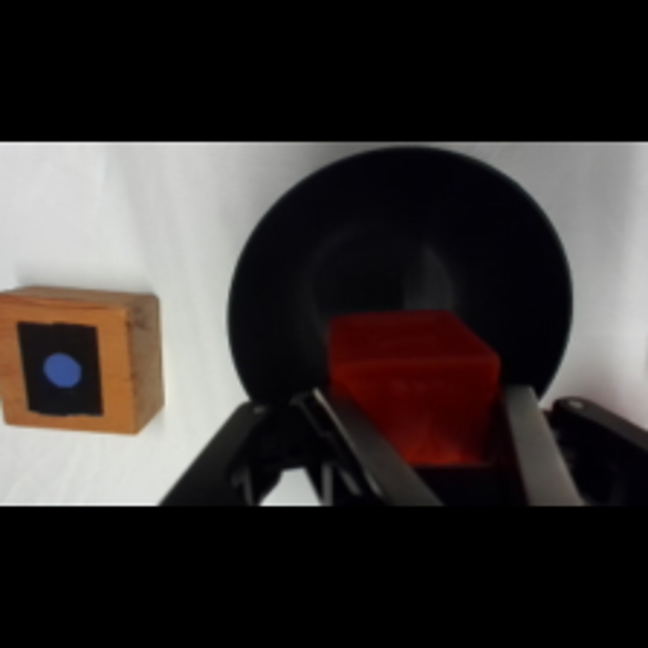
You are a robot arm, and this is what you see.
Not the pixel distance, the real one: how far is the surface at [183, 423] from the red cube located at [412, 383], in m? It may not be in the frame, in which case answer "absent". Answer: My estimate is 0.216m.
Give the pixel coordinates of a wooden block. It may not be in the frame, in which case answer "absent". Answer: [76, 377]
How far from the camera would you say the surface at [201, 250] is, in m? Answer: It's 0.235m away.
